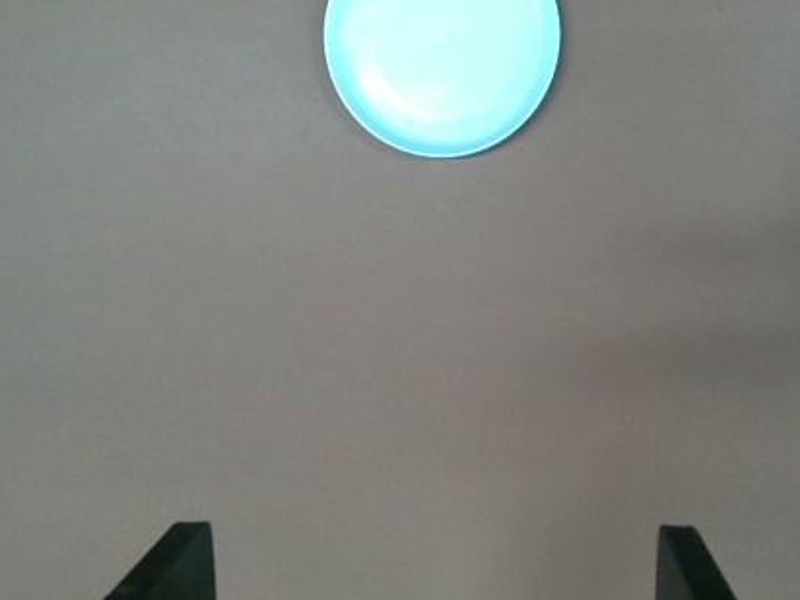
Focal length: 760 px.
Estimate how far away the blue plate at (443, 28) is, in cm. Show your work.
True span ≈ 18.5 cm
Opposite edges: (325, 34), (560, 34)
Apparent span = 560 − 325 = 235 px
Depth = focal length × true span ÷ apparent span = 760 × 18.5 ÷ 235 = 59.8 cm
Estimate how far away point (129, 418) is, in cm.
67.2
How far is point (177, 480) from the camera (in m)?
0.68
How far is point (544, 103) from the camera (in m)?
0.61
